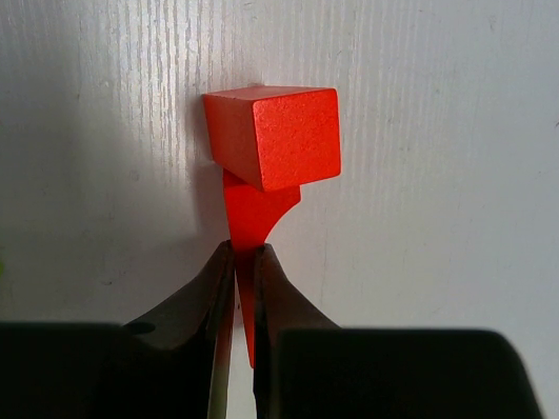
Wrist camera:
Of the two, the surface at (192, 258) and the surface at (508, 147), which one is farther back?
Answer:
surface at (508, 147)
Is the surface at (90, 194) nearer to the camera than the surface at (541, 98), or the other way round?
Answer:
surface at (90, 194)
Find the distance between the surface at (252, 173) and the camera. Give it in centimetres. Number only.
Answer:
11.4
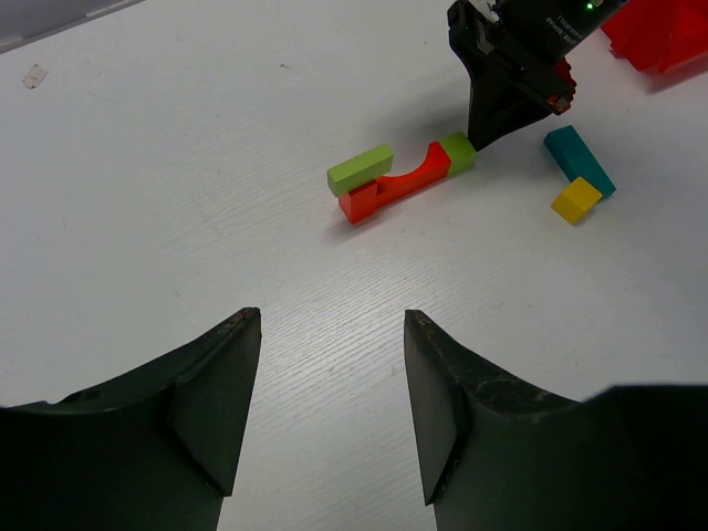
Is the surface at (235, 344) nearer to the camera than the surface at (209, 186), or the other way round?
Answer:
surface at (235, 344)
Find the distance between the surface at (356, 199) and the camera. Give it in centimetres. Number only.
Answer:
35.1
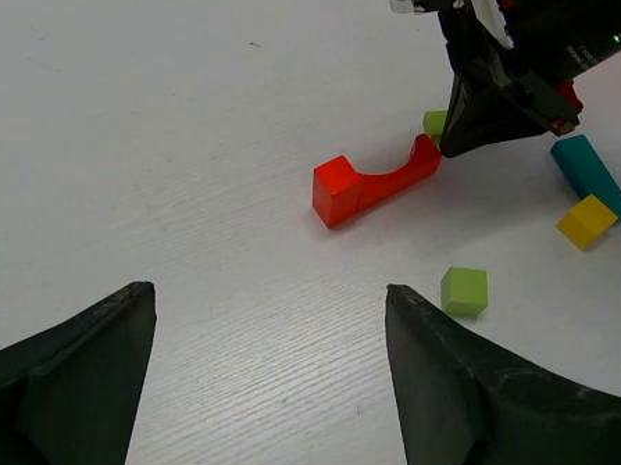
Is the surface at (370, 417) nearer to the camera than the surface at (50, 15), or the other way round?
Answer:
surface at (370, 417)
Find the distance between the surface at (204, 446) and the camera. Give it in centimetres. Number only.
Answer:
34.2
